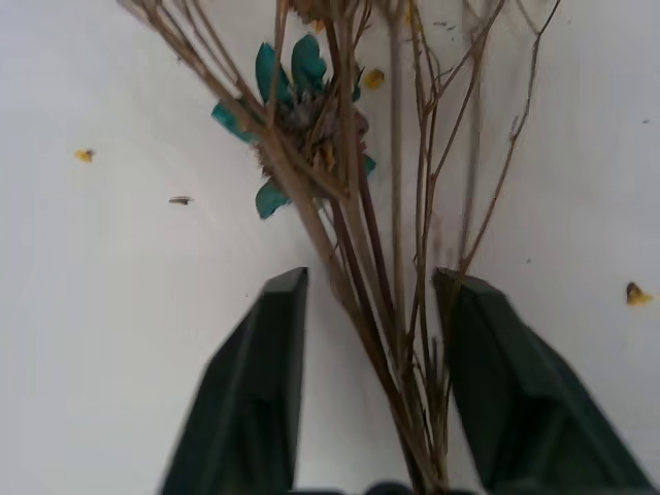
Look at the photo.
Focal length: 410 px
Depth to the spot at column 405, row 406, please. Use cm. 9.6 centimetres.
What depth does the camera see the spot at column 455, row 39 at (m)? 0.131 metres.
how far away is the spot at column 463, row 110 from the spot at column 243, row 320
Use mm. 97 millimetres.
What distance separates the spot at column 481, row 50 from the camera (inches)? 5.1 inches.
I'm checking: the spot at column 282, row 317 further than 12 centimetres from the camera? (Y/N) N.
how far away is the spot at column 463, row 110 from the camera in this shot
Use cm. 12.8 centimetres.
